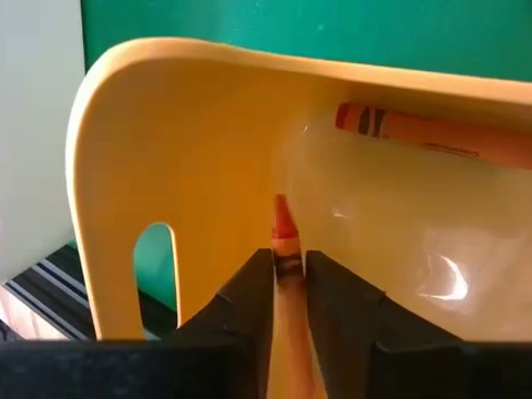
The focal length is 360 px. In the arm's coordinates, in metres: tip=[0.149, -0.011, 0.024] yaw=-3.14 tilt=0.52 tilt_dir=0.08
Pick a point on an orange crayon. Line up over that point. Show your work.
Orange crayon: at (285, 239)
Going straight down, the gripper lands at: (330, 221)
Offset right in the picture ≈ 0.002 m
Offset up in the picture ≈ 0.013 m (measured in the arm's xy plane; from this camera angle, the point appears below the landing spot)
Picture right, in the arm's axes = (cos(yaw), sin(yaw)) = (cos(-3.14), sin(-3.14)) = (-1.000, -0.002)
Picture up, in the arm's axes = (-sin(yaw), cos(yaw)) = (0.002, -1.000)
Move = offset right · picture right + offset up · picture up = 0.002 · (-1.000, -0.002) + 0.013 · (0.002, -1.000) = (-0.002, -0.013) m
Target = tip + move = (0.149, -0.011) + (-0.002, -0.013) = (0.147, -0.024) m
Length of the move = √((-0.002)² + (-0.013)²) = 0.013 m
Lined up to begin with (within 0.02 m)? 0.013 < 0.02, so yes
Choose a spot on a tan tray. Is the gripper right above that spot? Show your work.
Tan tray: at (176, 144)
Going straight down, the gripper lands at: (330, 221)
Offset right in the picture ≈ -0.024 m
Offset up in the picture ≈ 0.038 m
Picture right, in the arm's axes = (cos(yaw), sin(yaw)) = (cos(-3.14), sin(-3.14)) = (-1.000, -0.002)
Picture up, in the arm's axes = (-sin(yaw), cos(yaw)) = (0.002, -1.000)
Move = offset right · picture right + offset up · picture up = -0.024 · (-1.000, -0.002) + 0.038 · (0.002, -1.000) = (0.024, -0.038) m
Target = tip + move = (0.149, -0.011) + (0.024, -0.038) = (0.173, -0.049) m
Length of the move = √(0.024² + (-0.038)²) = 0.045 m
Lined up (within 0.02 m)? 0.045 ≥ 0.02, so no
